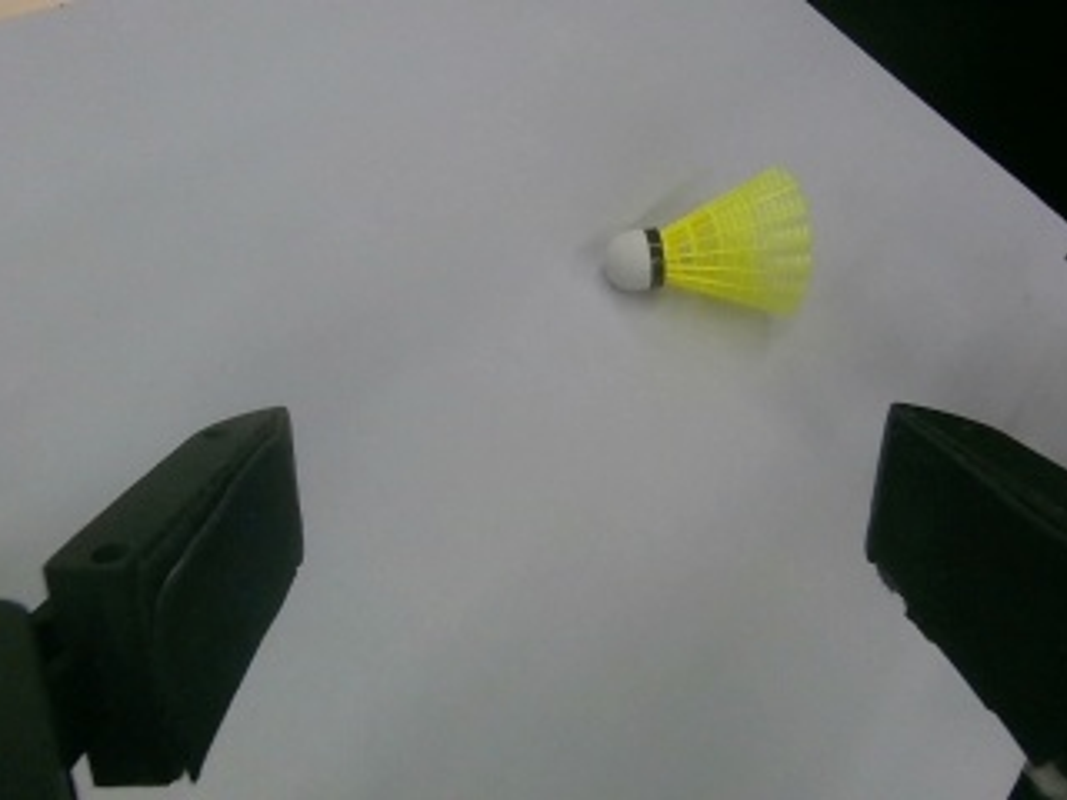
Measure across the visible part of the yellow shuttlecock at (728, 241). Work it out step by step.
Actual size ≈ 8.2 cm
Endpoints: (611, 241), (811, 241)
Size in pixels = 811 - 611 = 200 px
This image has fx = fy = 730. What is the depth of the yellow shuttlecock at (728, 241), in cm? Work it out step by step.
Depth = focal length · actual size / size in pixels = 730 · 8.2 / 200 = 29.9 cm
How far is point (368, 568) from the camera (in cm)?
24.7
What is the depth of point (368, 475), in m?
0.262
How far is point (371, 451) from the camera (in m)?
0.266
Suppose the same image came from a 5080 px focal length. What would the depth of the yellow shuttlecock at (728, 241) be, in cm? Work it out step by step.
Depth = focal length · actual size / size in pixels = 5080 · 8.2 / 200 = 208.3 cm
